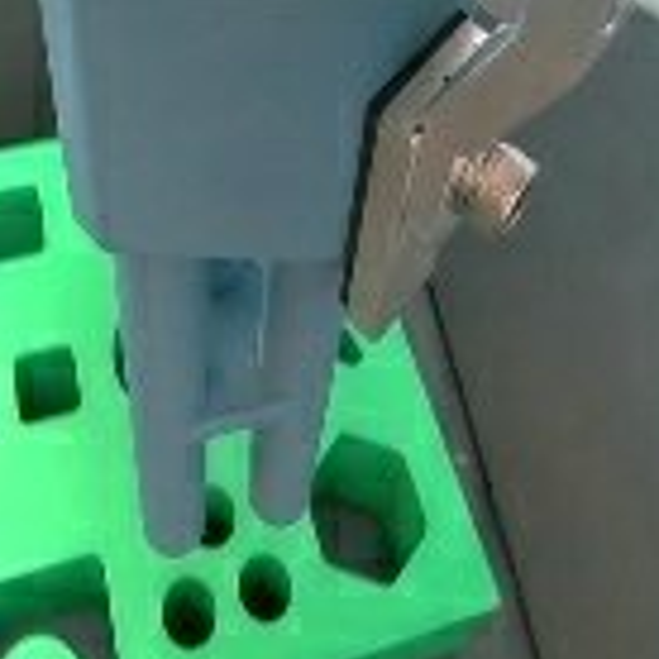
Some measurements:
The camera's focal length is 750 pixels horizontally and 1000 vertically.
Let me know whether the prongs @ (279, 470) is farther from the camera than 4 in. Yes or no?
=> Yes
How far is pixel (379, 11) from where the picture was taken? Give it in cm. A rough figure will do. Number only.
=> 11
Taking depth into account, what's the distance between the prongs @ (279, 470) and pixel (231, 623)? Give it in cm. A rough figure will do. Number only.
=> 10
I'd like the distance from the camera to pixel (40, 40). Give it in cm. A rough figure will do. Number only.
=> 41
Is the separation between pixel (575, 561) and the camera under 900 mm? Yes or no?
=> Yes
